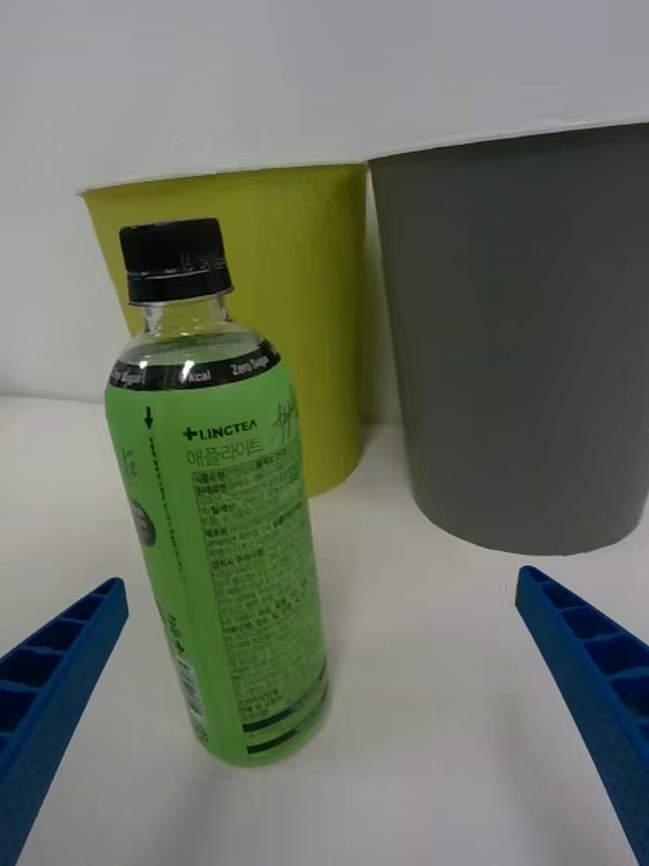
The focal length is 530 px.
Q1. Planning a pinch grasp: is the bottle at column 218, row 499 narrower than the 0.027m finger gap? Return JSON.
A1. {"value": false}

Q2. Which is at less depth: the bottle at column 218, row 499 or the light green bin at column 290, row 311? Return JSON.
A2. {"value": "bottle"}

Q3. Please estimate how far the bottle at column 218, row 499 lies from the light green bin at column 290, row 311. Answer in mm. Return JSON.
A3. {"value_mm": 196}

